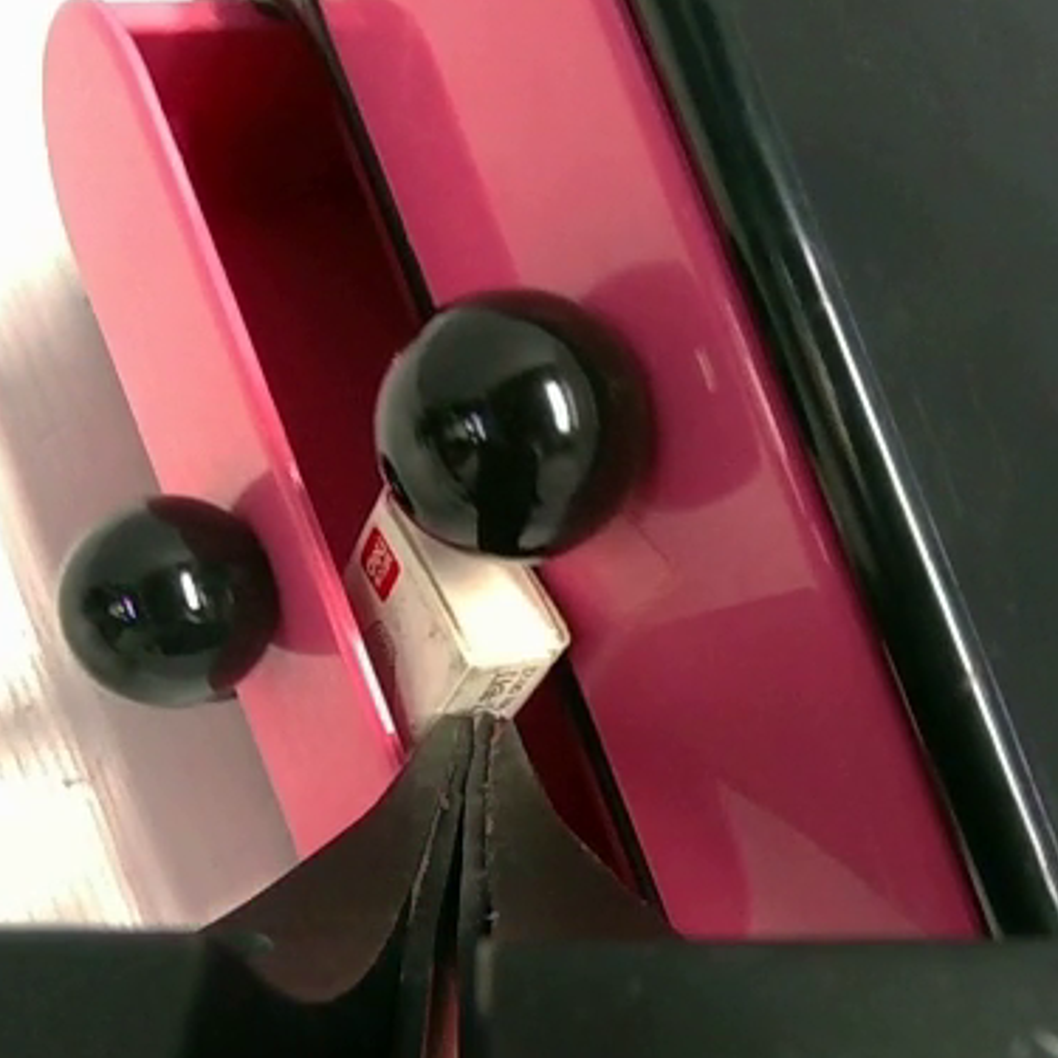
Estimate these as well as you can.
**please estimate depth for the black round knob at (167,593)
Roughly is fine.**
The black round knob at (167,593) sits about 15 cm away.

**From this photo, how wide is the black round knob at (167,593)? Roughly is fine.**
Something like 3 cm.

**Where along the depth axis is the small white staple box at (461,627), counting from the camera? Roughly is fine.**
The camera is 14 cm from the small white staple box at (461,627).

